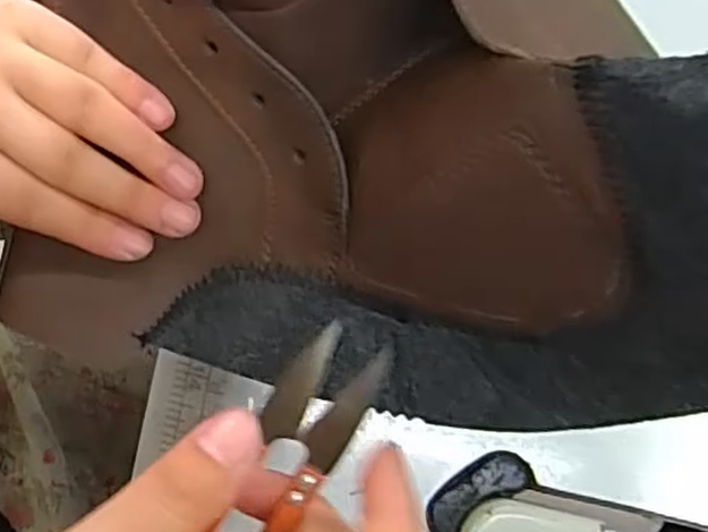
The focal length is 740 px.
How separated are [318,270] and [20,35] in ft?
0.428

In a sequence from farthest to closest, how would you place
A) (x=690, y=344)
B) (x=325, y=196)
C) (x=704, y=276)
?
(x=325, y=196) > (x=690, y=344) > (x=704, y=276)

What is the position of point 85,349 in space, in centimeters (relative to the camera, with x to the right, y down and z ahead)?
(-9.2, 2.9, 24.6)

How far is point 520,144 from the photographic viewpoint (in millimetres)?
203

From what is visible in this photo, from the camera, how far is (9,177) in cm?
22.7

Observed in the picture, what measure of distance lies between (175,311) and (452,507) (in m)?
0.140

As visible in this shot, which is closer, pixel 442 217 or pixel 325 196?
pixel 442 217

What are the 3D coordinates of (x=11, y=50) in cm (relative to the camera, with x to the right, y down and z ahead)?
(-11.5, -7.3, 22.7)

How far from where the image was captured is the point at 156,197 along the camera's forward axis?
0.245 metres

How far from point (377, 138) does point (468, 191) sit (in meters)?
0.038

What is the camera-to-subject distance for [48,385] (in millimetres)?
442

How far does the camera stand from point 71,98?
22.8 cm

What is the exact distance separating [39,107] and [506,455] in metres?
0.225

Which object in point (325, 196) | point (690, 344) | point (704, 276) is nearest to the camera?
point (704, 276)

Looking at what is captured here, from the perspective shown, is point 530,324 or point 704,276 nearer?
point 704,276

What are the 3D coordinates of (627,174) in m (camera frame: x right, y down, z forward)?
(0.059, -0.022, 0.189)

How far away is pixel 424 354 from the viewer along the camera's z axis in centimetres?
25.3

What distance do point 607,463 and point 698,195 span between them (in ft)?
0.606

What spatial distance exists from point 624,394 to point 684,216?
0.072 metres

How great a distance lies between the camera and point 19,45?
0.752 ft

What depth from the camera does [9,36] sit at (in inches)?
9.03

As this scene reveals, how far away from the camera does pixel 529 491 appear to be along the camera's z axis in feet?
1.074
